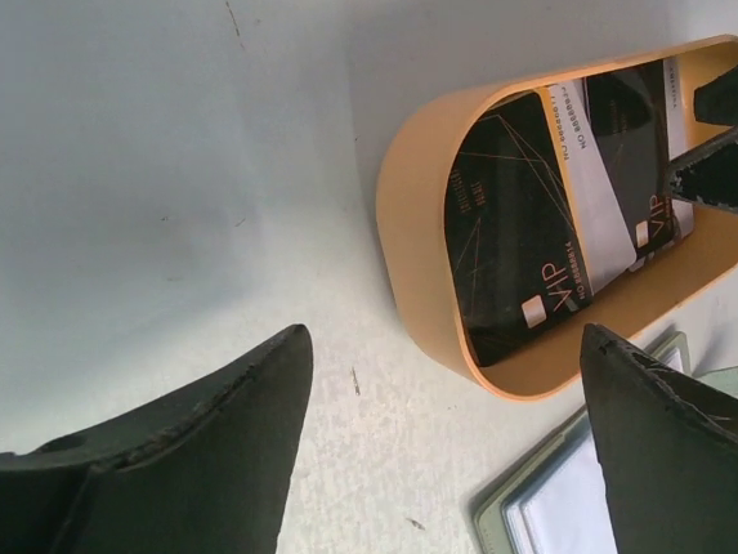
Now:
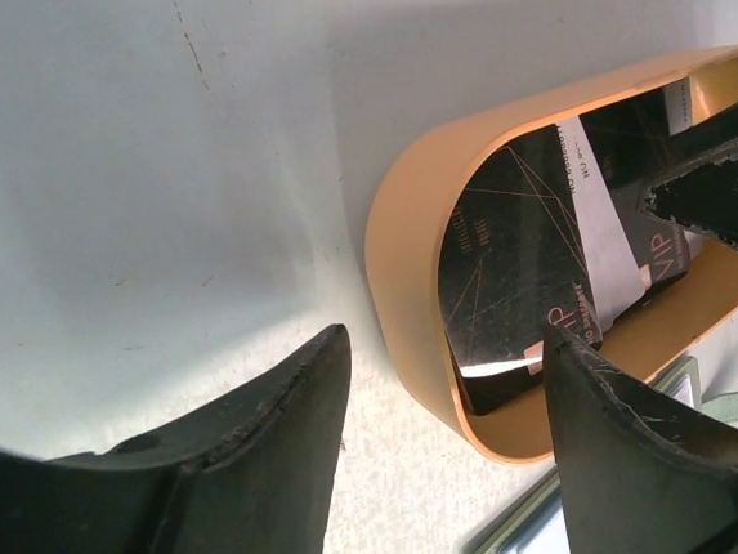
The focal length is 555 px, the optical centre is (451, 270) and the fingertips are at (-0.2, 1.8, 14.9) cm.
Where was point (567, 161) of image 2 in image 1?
[559, 129]
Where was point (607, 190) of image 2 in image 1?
[601, 159]
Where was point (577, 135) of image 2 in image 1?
[573, 107]
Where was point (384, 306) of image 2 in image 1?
[393, 260]
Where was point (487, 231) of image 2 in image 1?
[483, 192]
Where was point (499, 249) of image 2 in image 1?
[495, 209]
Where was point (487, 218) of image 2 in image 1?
[482, 180]
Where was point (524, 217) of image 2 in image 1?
[517, 179]
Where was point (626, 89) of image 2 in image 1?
[608, 63]
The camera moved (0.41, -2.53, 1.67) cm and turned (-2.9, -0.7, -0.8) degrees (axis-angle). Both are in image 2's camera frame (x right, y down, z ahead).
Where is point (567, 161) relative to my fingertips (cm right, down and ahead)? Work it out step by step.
Same point in image 1: (559, 129)
Lens distortion: small
Without the rotation = (559, 129) rotated by (2.9, 0.7, 0.8) degrees = (570, 100)
Shift in y = 100 - 161 = -61 px
Pixels from centre = 100 - 270 = -170 px
Depth = (focal length * move down - pixels from centre * move ahead) / shift = (555 * (-2.53) - (-170) * 1.67) / (-61) = (-1404.15 - (-283.9)) / (-61) = -1120.25 / (-61) = 18.4 cm
Right of the camera = (x - centre x) * depth / focal length = (567 - 451) * 18.4 / 555 = 3.8 cm
Down from the camera = (y - centre y) * depth / focal length = (161 - 270) * 18.4 / 555 = -3.6 cm
From the fingertips = (right, down, depth) - fingertips = (3.8, -3.6, 18.4) - (-0.2, 1.8, 14.9) = (4.0, -5.4, 3.5) cm
Between the fingers? no
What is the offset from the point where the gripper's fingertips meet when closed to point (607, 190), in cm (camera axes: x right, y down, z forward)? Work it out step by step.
Same point in image 1: (601, 159)
Lens distortion: small
Without the rotation = (601, 159) rotated by (2.9, 0.7, 0.8) degrees = (612, 131)
Shift in y = 131 - 190 = -59 px
Pixels from centre = 131 - 270 = -139 px
Depth = (focal length * move down - pixels from centre * move ahead) / shift = (555 * (-2.53) - (-139) * 1.67) / (-59) = (-1404.15 - (-232.13)) / (-59) = -1172.02 / (-59) = 19.9 cm
Right of the camera = (x - centre x) * depth / focal length = (607 - 451) * 19.9 / 555 = 5.6 cm
Down from the camera = (y - centre y) * depth / focal length = (190 - 270) * 19.9 / 555 = -2.9 cm
From the fingertips = (right, down, depth) - fingertips = (5.6, -2.9, 19.9) - (-0.2, 1.8, 14.9) = (5.8, -4.7, 5.0) cm
Between the fingers? no
